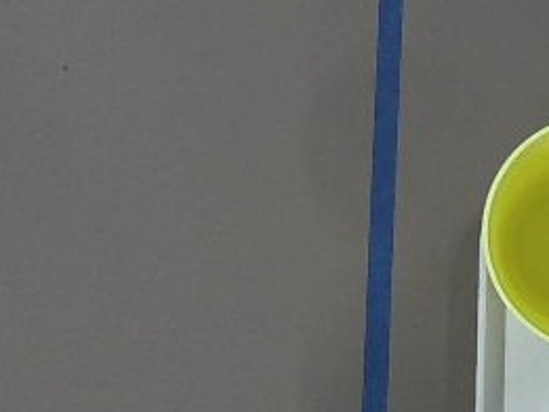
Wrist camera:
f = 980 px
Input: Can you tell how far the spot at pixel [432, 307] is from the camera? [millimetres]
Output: That's 388 millimetres.
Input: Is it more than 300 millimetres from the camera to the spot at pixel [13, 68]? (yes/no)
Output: Yes.
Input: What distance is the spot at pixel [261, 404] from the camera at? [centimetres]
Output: Looks like 39 centimetres.
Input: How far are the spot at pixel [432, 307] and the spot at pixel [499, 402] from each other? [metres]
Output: I'd say 0.05 metres.
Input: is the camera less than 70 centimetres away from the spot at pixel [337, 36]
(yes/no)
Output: Yes.
